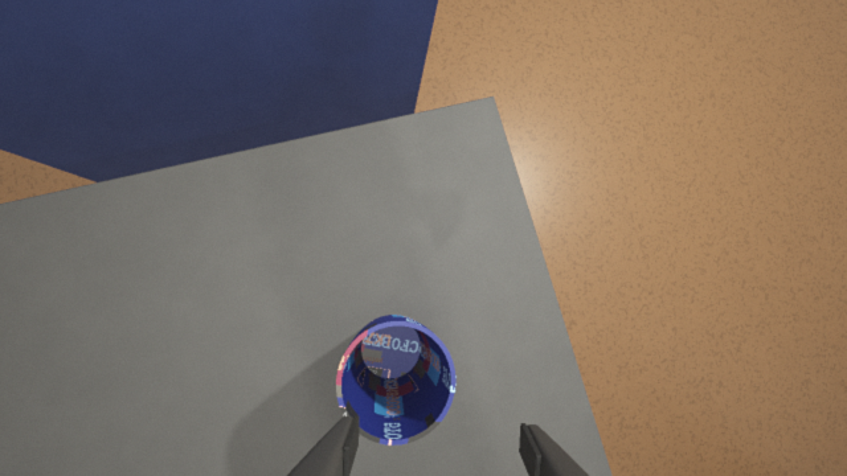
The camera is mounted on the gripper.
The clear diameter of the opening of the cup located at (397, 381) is 9 centimeters.
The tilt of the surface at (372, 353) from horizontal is 0 deg.
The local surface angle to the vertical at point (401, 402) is 4 deg.
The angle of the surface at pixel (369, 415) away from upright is 2 deg.
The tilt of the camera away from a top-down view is 10 deg.
